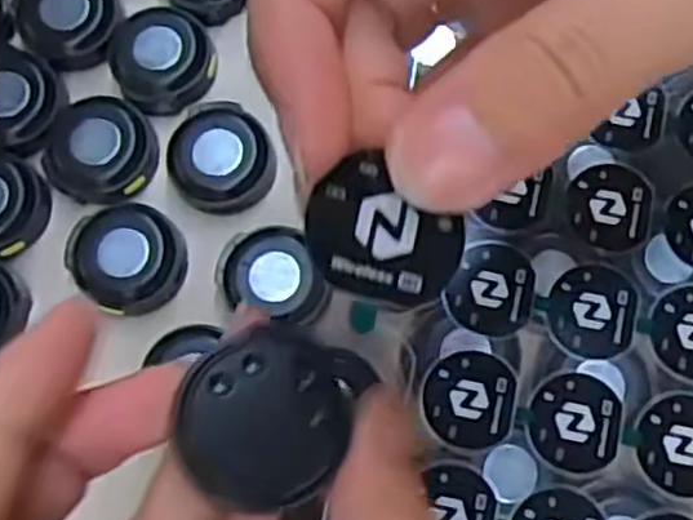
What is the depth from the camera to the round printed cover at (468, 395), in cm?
21.9
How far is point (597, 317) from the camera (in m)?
0.223
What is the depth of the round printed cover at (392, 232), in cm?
12.7
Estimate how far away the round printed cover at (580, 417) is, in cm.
21.7
